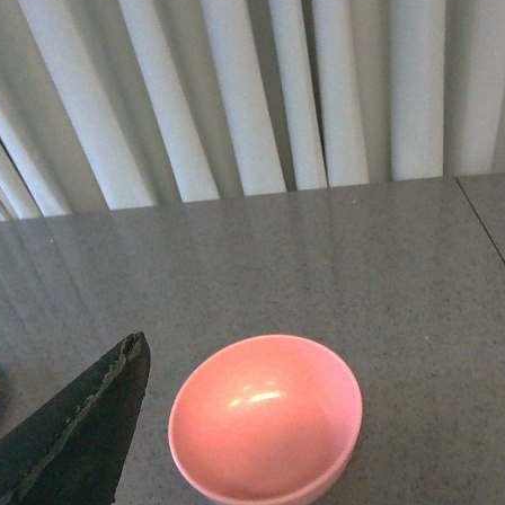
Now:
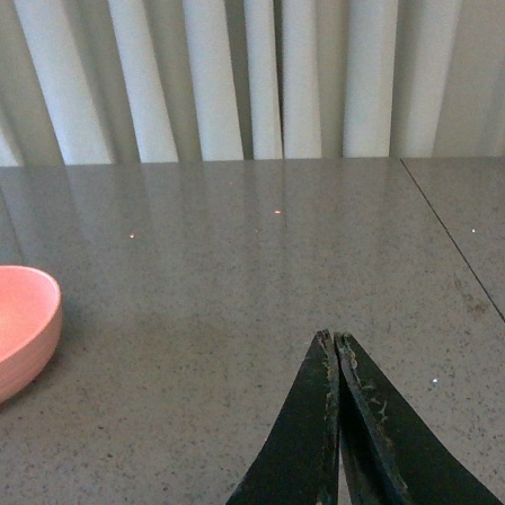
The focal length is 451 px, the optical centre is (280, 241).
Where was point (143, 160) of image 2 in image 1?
[184, 200]
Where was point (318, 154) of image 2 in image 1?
[365, 180]
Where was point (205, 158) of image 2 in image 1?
[247, 193]
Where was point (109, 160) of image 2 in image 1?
[152, 203]
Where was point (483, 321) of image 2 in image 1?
out of view
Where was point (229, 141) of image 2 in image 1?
[269, 172]
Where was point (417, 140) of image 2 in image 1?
[474, 154]
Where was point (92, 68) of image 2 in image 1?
[127, 111]
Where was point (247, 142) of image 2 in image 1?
[288, 172]
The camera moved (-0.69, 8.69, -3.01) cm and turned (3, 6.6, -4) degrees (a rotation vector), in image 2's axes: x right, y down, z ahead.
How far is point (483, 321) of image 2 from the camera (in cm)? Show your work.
Same point in image 1: out of view, so can't triangulate
Depth by eye ≈ 37.7 cm
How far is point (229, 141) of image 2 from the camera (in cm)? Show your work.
Same point in image 1: (269, 172)
Lens distortion: small
With the camera's turn undone = (269, 172) rotated by (-3, -6.6, 4) degrees = (221, 193)
Disparity in y = 193 - 141 = 52 px
Pixels from centre = 193 - 241 = -48 px
Depth = (focal length * move down - pixels from centre * move ahead) / disparity = (451 * 8.69 - (-48) * (-3.01)) / 52 = (3919.19 - 144.48) / 52 = 3774.71 / 52 = 72.6 cm
